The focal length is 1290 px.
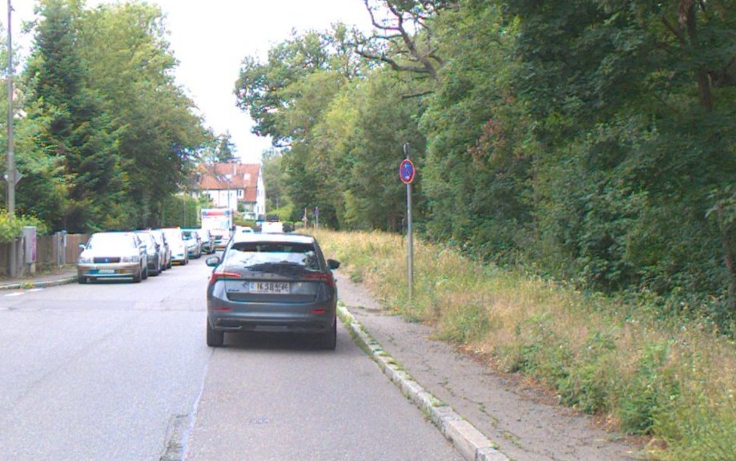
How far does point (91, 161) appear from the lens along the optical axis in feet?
164

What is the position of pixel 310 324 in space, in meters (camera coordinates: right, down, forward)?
(-0.72, 1.11, 15.98)

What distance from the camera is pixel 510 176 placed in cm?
4251

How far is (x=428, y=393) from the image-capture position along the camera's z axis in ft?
38.7

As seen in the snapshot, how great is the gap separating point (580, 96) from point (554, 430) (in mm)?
9979

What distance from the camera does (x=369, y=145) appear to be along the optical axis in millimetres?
62734

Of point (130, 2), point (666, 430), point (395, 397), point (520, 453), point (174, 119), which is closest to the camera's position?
point (520, 453)

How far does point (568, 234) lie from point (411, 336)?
10593 mm

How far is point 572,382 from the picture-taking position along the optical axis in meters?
11.5

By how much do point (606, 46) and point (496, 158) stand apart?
20.5 m

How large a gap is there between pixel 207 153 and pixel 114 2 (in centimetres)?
1308

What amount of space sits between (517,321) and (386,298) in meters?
11.6

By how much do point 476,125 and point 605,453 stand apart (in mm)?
34218

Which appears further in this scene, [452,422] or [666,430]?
[452,422]

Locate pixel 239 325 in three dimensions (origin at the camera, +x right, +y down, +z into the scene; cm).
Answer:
(-160, 112, 1606)

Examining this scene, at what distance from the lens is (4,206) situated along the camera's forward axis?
134ft

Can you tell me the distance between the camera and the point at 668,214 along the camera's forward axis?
2318cm

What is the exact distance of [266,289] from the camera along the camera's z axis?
16017 mm

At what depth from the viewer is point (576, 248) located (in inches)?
1128

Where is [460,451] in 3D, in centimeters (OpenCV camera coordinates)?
(66, 151, 939)

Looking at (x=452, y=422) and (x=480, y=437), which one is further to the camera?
(x=452, y=422)

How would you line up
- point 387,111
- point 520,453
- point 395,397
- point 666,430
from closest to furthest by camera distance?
point 520,453
point 666,430
point 395,397
point 387,111

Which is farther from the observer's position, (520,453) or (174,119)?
(174,119)
